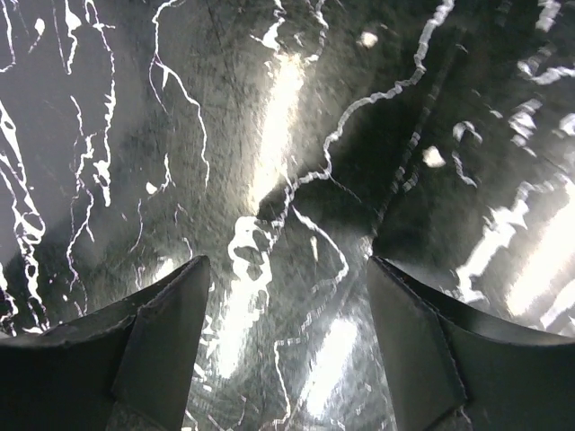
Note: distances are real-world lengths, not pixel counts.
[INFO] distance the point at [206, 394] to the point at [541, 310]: 20.6 cm
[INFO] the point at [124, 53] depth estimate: 15.6 cm
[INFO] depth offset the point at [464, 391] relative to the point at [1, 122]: -13.2 cm
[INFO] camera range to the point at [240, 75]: 14.3 cm
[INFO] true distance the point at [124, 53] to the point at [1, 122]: 10.3 cm
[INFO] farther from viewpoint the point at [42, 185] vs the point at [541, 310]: the point at [42, 185]
